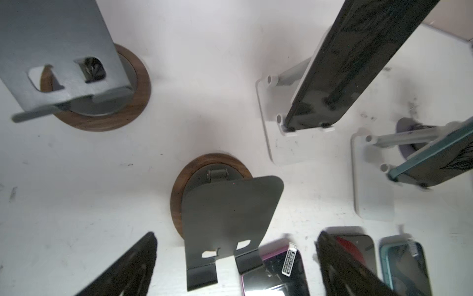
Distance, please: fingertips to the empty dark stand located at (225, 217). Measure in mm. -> 18
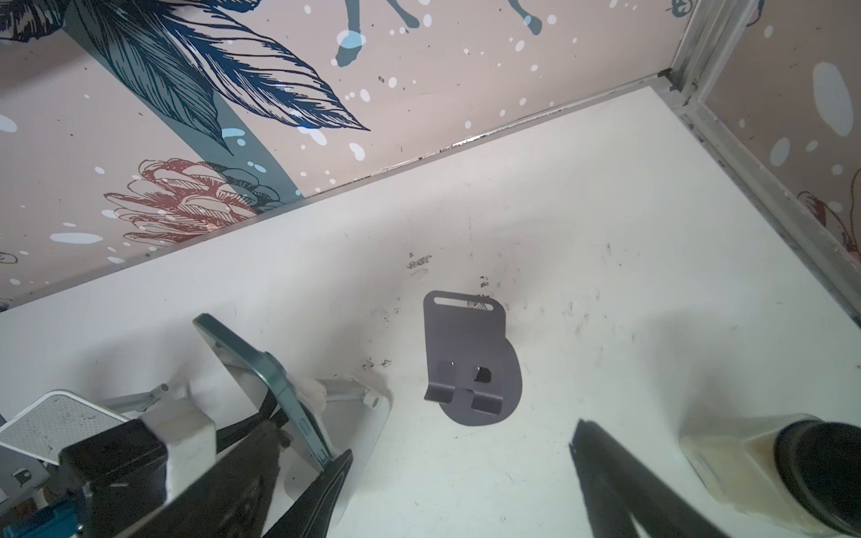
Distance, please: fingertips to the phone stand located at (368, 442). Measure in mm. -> 221
